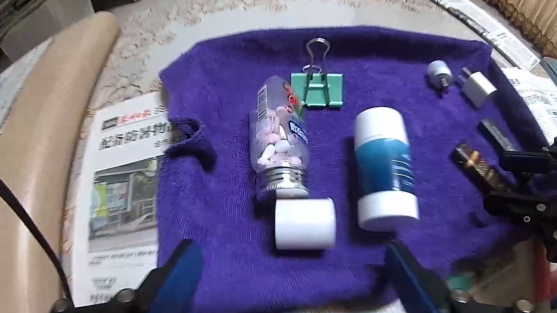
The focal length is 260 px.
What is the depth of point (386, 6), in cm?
30.9
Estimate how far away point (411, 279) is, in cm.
8.1
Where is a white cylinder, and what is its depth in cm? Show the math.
Location: (304, 223)
Opposite edges: (274, 224), (335, 223)
Span in the image = sqrt((335 - 274)**2 + (224 - 223)**2) = 61 px
True span ~ 3.1 cm
Depth = focal length * true span / span in the image = 260 * 3.1 / 61 = 13.2 cm
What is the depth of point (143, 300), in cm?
6.5
